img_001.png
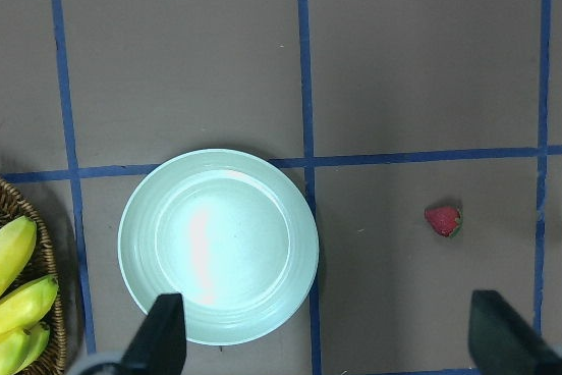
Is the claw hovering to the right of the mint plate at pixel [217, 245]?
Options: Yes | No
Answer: Yes
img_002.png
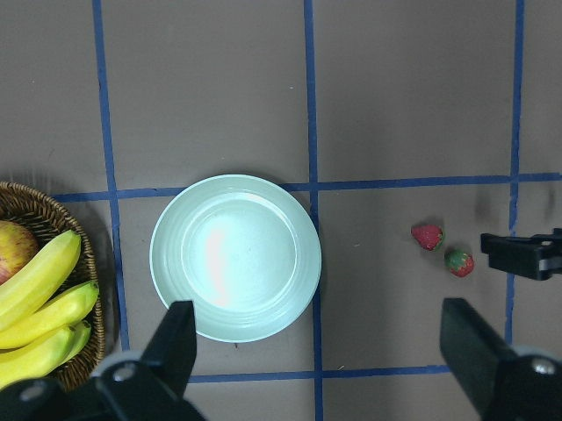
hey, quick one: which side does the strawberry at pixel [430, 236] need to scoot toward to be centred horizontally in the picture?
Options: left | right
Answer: left
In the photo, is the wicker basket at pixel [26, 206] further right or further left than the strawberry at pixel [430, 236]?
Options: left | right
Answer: left
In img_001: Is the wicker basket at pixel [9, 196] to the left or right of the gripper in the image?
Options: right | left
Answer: left
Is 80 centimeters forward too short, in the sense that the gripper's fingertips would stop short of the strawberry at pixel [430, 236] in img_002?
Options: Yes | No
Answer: No
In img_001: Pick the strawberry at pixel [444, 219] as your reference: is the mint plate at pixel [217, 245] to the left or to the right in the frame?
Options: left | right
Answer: left
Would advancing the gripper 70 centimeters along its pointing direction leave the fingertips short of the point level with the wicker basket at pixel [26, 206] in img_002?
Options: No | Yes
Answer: No
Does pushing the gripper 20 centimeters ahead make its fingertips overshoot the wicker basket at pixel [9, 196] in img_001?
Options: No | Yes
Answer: No
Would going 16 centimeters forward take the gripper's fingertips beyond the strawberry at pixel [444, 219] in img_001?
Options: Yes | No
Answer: No
